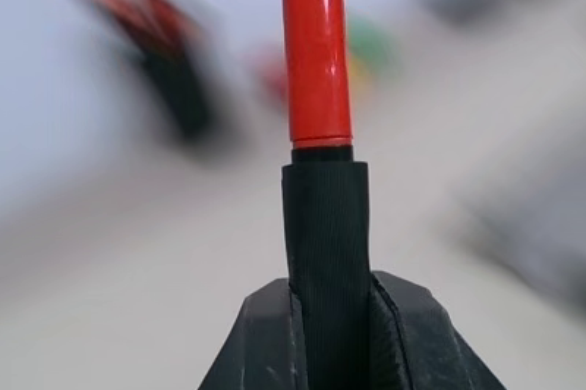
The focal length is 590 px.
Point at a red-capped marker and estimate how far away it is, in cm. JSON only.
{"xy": [318, 52], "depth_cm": 9.4}
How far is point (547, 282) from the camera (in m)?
0.286
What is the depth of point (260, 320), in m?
0.085
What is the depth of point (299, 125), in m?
0.094
